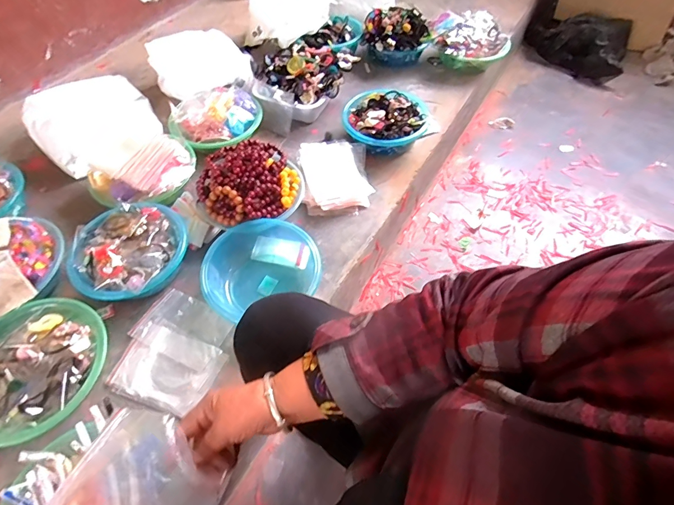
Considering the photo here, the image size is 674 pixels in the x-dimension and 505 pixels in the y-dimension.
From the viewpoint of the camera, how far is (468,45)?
3.822 ft

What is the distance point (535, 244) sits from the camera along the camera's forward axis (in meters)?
1.082

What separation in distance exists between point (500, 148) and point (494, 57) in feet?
0.939

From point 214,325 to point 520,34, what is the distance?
5.890 ft

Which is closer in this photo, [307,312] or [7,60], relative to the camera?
[307,312]

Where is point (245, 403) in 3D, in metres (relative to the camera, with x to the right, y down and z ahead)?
(-0.091, 0.151, 0.377)

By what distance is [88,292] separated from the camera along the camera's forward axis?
695mm

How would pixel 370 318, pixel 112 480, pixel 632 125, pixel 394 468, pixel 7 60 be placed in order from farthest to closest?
pixel 632 125, pixel 7 60, pixel 112 480, pixel 370 318, pixel 394 468

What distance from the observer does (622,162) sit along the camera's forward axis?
1.271 meters

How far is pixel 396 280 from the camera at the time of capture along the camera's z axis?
1.009 meters

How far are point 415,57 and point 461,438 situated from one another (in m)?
1.262

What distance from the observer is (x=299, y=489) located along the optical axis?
74.8 cm

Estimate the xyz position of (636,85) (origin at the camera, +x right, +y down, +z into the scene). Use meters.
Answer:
(1.192, -0.663, 1.508)

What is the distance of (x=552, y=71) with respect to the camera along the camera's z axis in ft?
5.212

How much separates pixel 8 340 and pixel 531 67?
1.957 meters

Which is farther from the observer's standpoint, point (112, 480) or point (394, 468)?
point (112, 480)

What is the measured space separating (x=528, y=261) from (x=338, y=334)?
86.2 centimetres

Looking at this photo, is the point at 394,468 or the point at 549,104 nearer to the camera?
the point at 394,468

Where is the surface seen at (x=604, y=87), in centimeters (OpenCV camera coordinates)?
(108.1, -66.7, 152.8)

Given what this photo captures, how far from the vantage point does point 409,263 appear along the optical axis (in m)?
1.042

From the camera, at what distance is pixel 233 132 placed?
0.962 meters

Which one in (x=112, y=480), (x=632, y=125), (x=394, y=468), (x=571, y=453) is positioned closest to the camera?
(x=571, y=453)

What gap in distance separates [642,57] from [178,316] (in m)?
1.991
